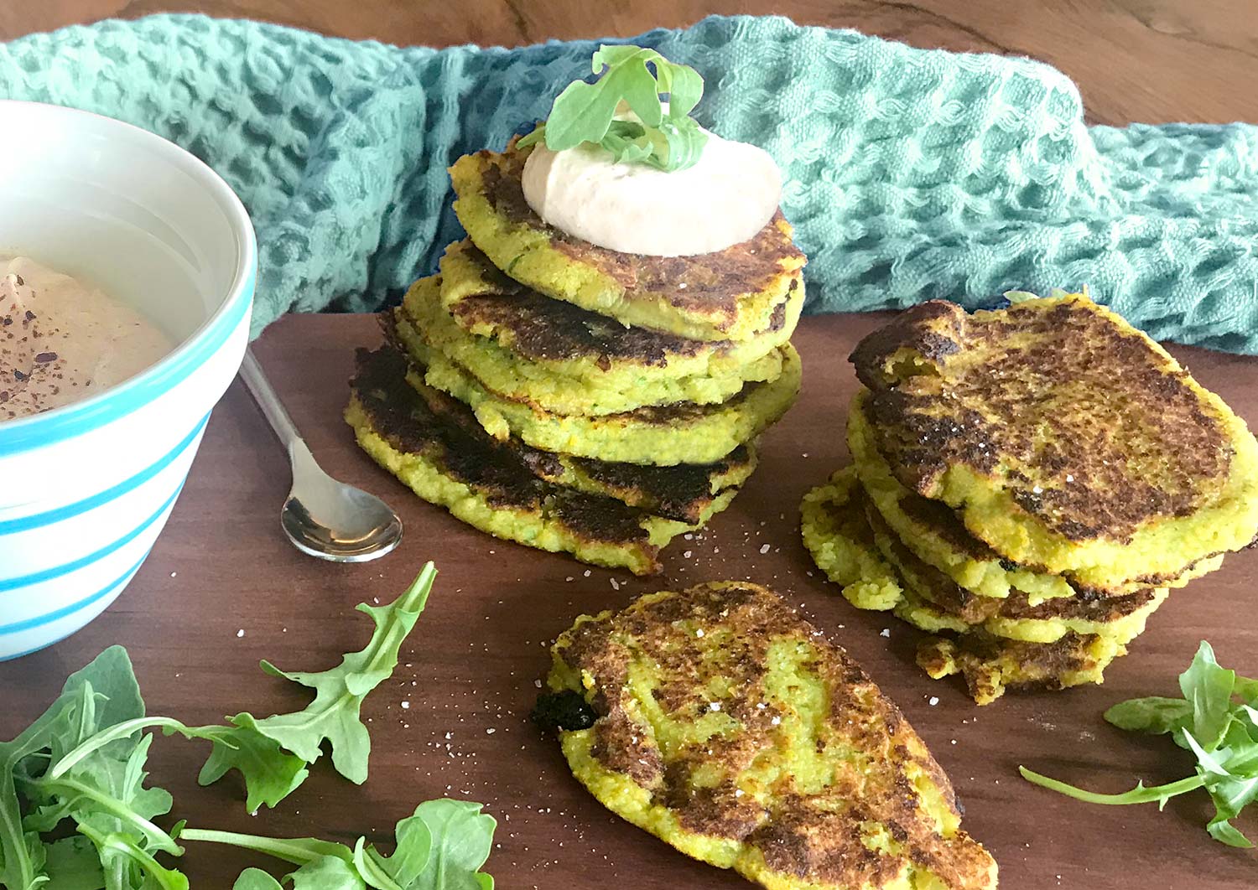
Input: Any idea how wide the stack of zucchini fritters at (580, 377) is?
Output: around 9.9 cm
Input: Estimate the camera's range to the silver spoon.
Output: around 37.3 cm
Input: What is the longest measurement of the single zucchini fritter at (616, 429)?
Output: around 8.1 cm
